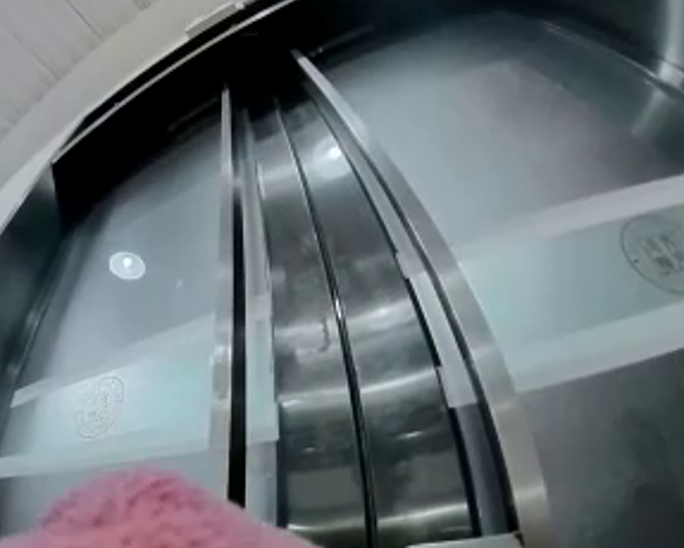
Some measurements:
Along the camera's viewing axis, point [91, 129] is 117.1 cm out.
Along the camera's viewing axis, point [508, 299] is 45.9 cm out.
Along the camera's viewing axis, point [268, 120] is 98.1 cm out.
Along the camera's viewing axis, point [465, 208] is 58.1 cm out.
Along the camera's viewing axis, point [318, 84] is 84.4 cm out.
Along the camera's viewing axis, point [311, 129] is 85.3 cm out.
